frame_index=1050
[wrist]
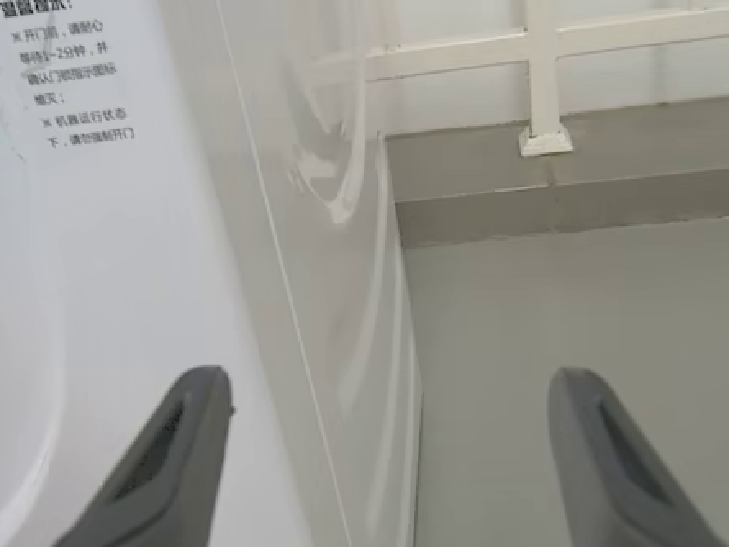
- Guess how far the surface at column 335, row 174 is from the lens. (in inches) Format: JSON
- {"answer_in": 18.9}
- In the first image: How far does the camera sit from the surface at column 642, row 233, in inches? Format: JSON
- {"answer_in": 43.9}
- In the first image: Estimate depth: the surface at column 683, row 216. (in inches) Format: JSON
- {"answer_in": 44.0}
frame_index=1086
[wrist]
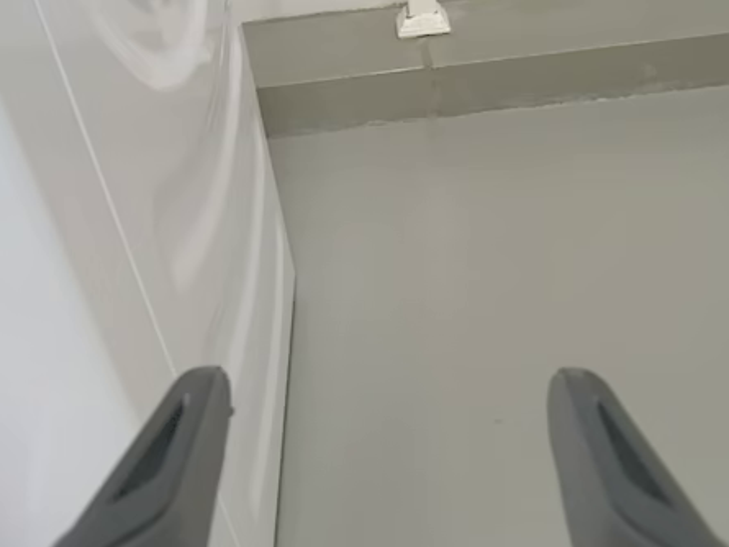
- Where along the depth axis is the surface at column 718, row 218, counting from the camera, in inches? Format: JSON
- {"answer_in": 34.0}
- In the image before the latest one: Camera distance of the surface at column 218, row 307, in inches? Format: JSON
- {"answer_in": 11.4}
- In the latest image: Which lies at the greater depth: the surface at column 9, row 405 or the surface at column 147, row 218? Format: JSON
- {"answer": "surface at column 147, row 218"}
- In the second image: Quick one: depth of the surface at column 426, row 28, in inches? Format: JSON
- {"answer_in": 47.0}
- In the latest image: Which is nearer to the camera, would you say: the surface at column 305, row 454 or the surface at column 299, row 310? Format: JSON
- {"answer": "surface at column 305, row 454"}
